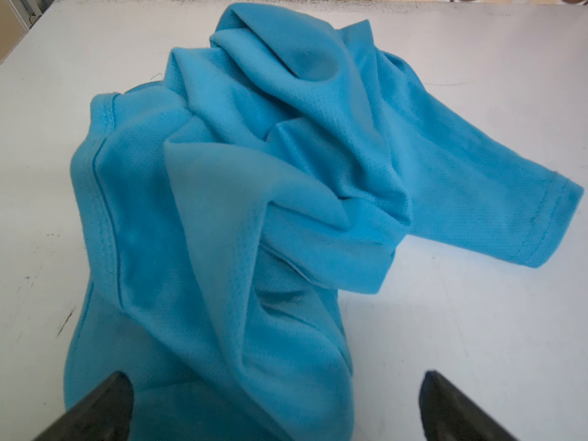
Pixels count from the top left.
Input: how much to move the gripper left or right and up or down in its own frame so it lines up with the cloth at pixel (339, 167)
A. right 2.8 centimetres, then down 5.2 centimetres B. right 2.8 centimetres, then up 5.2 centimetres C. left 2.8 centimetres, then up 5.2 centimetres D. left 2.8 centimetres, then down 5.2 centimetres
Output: B
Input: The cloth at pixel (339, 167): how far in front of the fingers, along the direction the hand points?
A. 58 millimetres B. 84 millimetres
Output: A
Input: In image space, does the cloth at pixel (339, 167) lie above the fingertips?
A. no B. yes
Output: B
